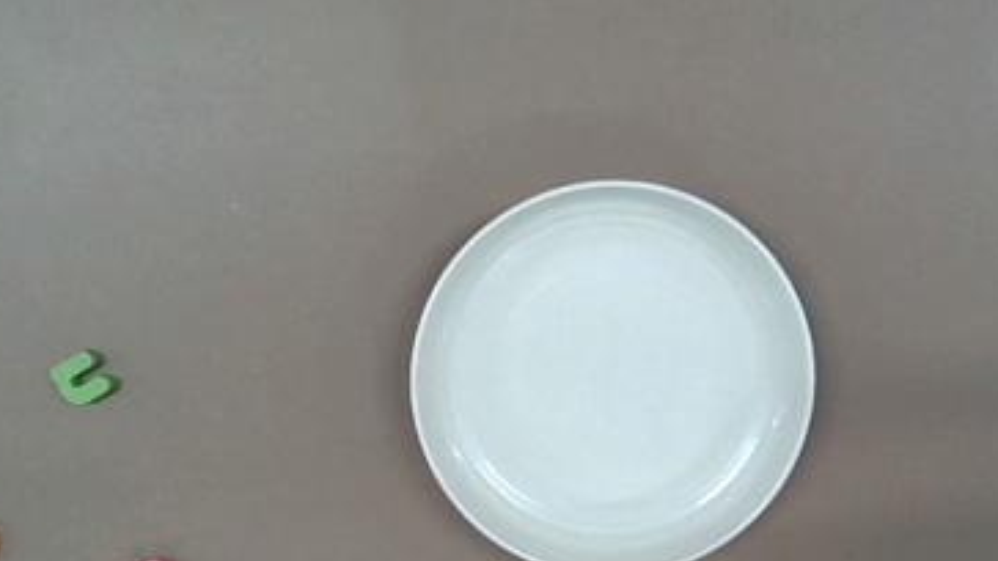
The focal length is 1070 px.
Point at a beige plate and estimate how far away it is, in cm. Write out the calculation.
Position in the image: (614, 380)
Opposite edges: (411, 380), (815, 380)
Apparent size = 815 - 411 = 404 px
True size ≈ 19.9 cm
Depth = focal length * true size / apparent size = 1070 * 19.9 / 404 = 52.7 cm
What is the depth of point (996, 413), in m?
0.550
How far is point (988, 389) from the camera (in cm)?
54.7
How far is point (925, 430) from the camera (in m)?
0.552
